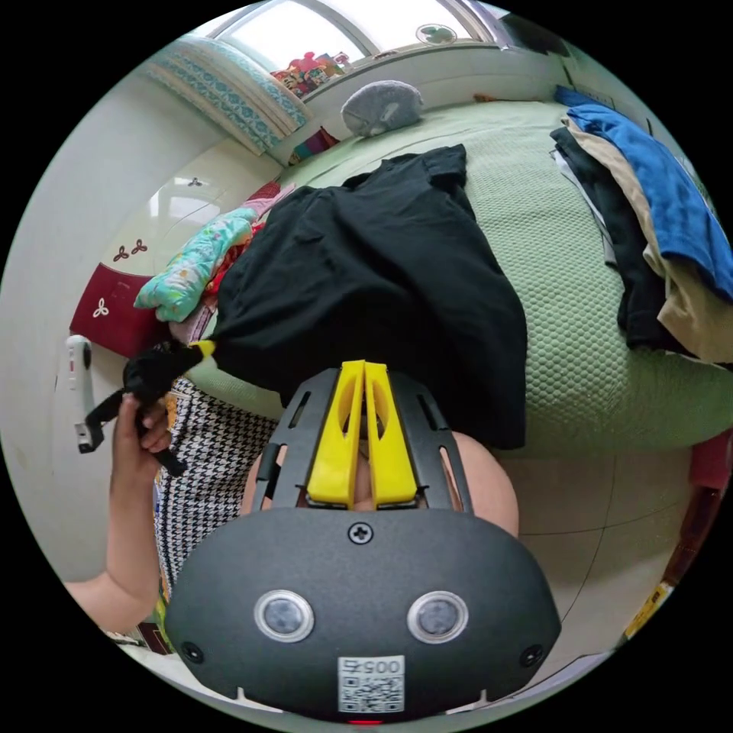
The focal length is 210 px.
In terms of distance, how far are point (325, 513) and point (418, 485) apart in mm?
30

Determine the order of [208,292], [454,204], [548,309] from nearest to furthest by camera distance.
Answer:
1. [548,309]
2. [454,204]
3. [208,292]

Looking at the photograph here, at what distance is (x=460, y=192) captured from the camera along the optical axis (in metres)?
0.255

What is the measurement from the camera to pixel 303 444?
0.073m

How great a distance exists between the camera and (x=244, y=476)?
629mm

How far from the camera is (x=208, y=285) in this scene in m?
0.581

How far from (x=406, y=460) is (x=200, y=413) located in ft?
2.468

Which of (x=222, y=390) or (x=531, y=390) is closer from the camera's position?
(x=531, y=390)

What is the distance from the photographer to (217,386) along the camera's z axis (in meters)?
0.489

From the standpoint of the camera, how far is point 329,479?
0.063 metres

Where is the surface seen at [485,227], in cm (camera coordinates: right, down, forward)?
(16.7, -20.1, 23.6)

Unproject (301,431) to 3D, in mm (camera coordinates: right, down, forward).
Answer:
(-26, 24, 78)

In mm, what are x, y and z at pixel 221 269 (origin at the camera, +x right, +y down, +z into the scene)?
(-530, -363, 611)

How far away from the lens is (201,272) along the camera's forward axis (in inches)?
21.31

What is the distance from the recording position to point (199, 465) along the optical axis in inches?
20.76

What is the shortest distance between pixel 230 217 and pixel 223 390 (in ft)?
2.367

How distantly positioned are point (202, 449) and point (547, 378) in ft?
2.827

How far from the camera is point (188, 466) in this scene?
50.0cm

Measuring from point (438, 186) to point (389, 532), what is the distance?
1.513 feet

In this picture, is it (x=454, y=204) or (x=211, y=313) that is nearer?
(x=454, y=204)

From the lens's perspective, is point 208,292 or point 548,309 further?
point 208,292

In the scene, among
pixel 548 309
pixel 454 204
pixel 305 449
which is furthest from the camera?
pixel 454 204

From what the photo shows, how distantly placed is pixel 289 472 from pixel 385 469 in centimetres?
3.3
